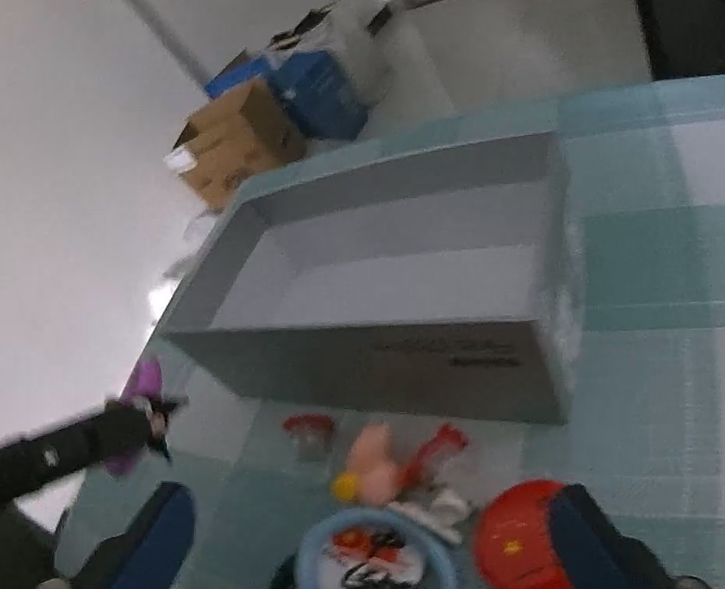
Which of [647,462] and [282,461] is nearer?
[647,462]

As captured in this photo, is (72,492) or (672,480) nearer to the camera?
(672,480)

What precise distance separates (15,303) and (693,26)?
1.152 meters

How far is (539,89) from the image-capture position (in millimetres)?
1116

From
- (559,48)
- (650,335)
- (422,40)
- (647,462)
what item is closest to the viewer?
(647,462)

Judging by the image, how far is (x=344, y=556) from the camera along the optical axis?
153 mm

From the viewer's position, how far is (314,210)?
25.9 cm

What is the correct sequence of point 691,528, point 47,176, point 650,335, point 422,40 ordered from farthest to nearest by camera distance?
1. point 422,40
2. point 47,176
3. point 650,335
4. point 691,528

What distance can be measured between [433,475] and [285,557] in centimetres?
7.5

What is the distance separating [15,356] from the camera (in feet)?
2.667

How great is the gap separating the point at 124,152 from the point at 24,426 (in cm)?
67.4

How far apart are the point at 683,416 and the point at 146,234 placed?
1174 millimetres

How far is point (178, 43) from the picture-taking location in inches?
46.91

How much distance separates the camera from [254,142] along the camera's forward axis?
1.025 m

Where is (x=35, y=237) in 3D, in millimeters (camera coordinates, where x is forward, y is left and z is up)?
(865, 705, 146)

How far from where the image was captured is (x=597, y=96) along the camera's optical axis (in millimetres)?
279

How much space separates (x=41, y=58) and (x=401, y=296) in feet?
3.679

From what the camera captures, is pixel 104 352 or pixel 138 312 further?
pixel 138 312

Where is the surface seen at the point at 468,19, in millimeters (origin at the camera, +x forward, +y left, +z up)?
(1707, -415, 1135)

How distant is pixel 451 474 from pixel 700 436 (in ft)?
0.305

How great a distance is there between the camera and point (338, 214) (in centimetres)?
25.6

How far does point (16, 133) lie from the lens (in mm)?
812

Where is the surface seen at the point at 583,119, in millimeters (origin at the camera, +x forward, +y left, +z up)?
(270, -138, 115)
